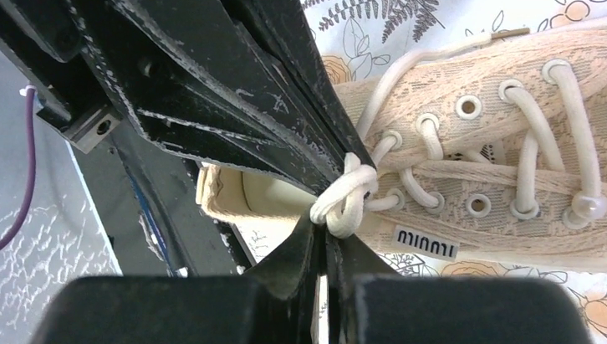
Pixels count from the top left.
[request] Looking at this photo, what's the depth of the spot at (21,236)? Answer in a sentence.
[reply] Measured from the camera, the spot at (21,236) is 0.442 m away.
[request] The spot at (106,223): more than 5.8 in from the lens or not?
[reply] Yep
